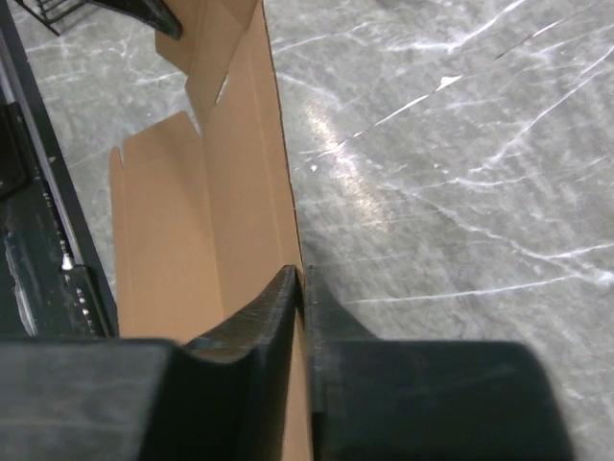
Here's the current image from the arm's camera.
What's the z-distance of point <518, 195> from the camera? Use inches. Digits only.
13.8

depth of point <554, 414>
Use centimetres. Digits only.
3.0

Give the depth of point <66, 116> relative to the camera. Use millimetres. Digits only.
457

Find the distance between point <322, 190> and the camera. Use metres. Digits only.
0.384

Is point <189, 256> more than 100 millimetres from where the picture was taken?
yes

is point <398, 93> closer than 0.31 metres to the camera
no

